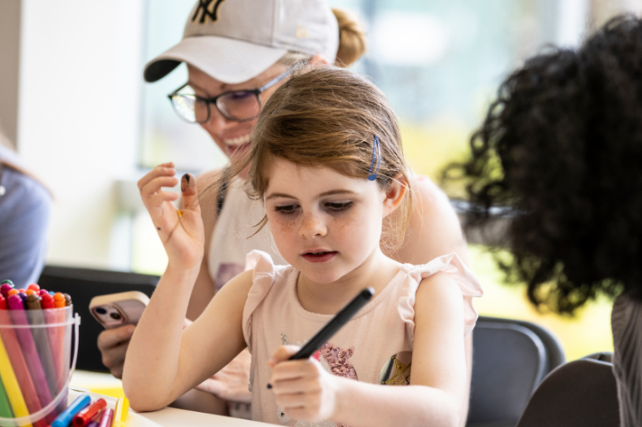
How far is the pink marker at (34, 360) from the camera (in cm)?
174.8
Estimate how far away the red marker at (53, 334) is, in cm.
176.0
